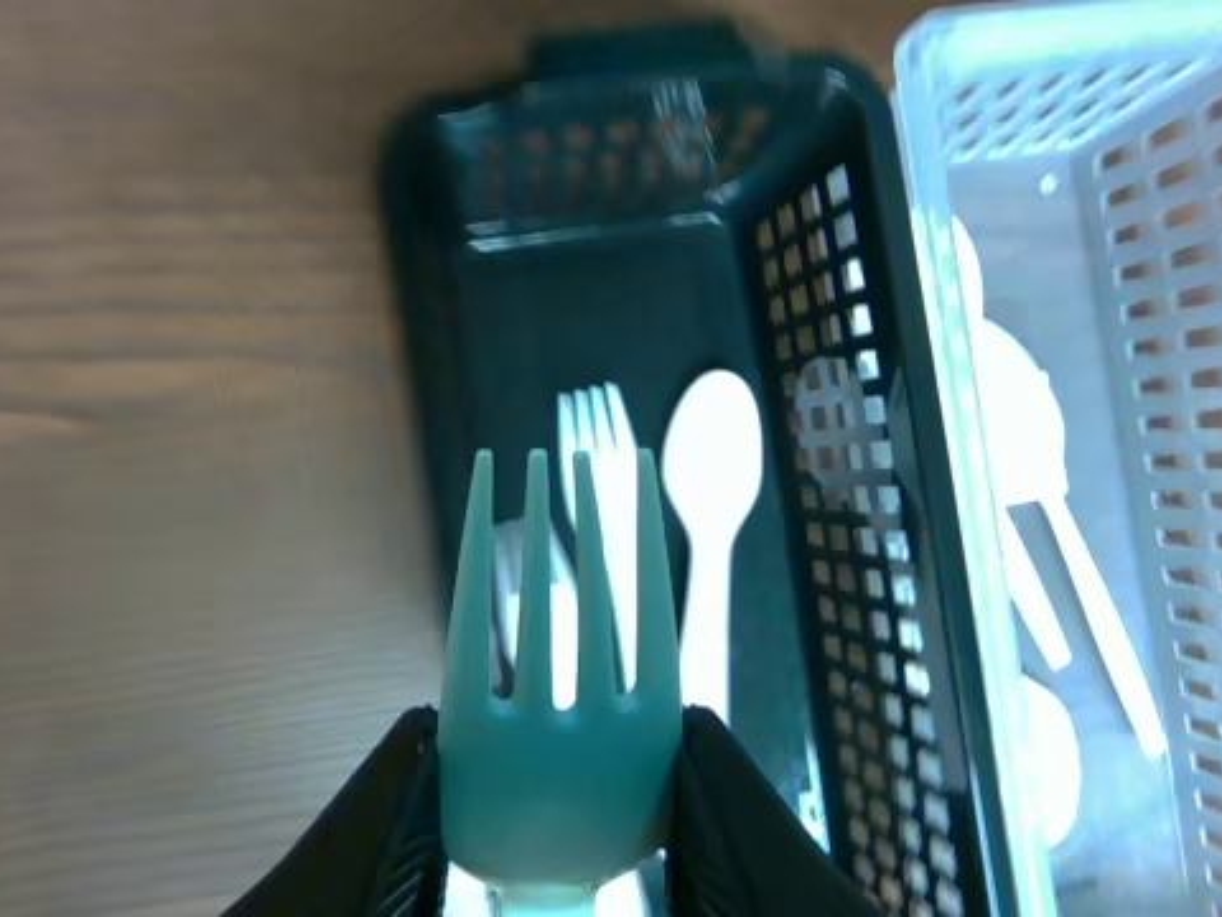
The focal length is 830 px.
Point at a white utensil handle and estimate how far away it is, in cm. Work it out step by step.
Location: (1126, 671)
Edges: (1054, 498), (1159, 755)
Span in the image = sqrt((1159 - 1054)^2 + (755 - 498)^2) = 278 px
True span ≈ 10.3 cm
Depth = focal length * true span / span in the image = 830 * 10.3 / 278 = 30.8 cm
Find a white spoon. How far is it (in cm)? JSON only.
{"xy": [711, 441], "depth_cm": 27.3}
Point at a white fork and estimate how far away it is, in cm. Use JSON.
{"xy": [594, 421], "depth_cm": 27.6}
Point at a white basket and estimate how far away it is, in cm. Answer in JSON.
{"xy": [1131, 128], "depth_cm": 27.1}
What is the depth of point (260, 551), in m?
0.270
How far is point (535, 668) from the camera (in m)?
0.083
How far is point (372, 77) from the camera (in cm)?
27.4
